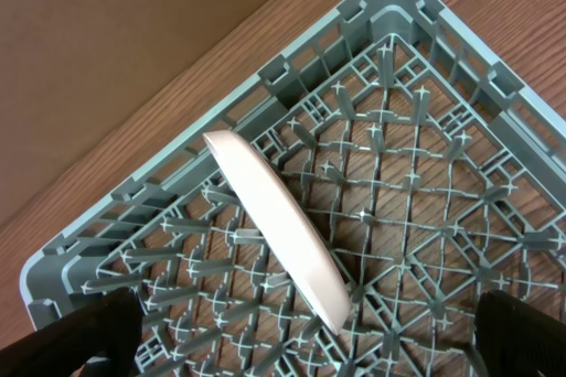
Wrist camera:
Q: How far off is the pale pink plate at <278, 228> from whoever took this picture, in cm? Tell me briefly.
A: The estimated depth of the pale pink plate at <278, 228> from the camera is 20.3 cm.
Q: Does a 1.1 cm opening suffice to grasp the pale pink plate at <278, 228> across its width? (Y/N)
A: N
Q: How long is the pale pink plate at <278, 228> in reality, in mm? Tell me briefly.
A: The longest visible dimension of the pale pink plate at <278, 228> is 146 mm.
